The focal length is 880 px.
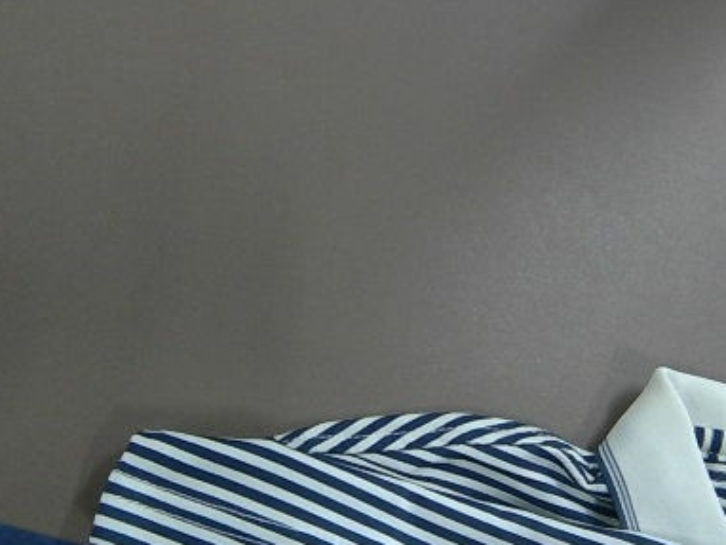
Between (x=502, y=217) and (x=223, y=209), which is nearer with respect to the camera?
(x=223, y=209)

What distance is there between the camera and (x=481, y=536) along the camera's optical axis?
291 mm

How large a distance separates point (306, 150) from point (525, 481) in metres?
0.14

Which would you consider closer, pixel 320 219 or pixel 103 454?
pixel 103 454

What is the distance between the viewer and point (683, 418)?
311mm

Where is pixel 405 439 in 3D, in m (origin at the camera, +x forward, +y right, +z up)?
(0.300, 0.014, -0.056)

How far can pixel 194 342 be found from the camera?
0.975 ft

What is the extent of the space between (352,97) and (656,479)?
0.18 m

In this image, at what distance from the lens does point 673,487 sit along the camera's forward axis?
307 millimetres

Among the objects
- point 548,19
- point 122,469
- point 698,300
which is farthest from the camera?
point 548,19

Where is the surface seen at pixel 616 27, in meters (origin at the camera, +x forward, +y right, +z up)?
(0.381, 0.112, 0.108)

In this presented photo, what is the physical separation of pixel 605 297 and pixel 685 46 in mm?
133

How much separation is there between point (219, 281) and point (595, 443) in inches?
5.71

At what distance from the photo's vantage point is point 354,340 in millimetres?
309

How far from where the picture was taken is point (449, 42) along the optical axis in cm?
35.8

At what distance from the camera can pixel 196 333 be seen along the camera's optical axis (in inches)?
11.75

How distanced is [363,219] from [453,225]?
0.03m

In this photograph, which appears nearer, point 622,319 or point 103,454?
point 103,454

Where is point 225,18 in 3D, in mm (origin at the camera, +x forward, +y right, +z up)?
(338, -53, 98)

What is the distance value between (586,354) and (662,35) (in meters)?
0.16

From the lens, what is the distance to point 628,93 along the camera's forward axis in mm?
371

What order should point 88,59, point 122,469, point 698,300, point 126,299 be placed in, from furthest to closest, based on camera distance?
point 698,300 > point 88,59 > point 126,299 > point 122,469

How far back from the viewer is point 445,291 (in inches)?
12.68
